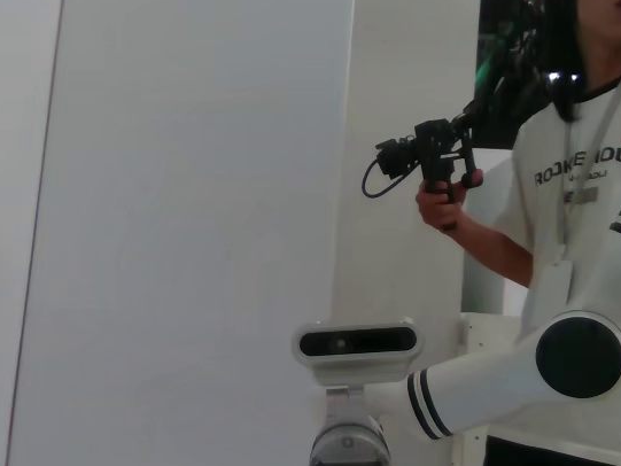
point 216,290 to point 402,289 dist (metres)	1.190
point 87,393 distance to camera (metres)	0.893
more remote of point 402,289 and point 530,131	point 402,289
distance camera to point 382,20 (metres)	2.109
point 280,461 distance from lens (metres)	0.883
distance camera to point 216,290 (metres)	0.904
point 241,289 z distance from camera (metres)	0.904
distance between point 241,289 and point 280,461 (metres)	0.223
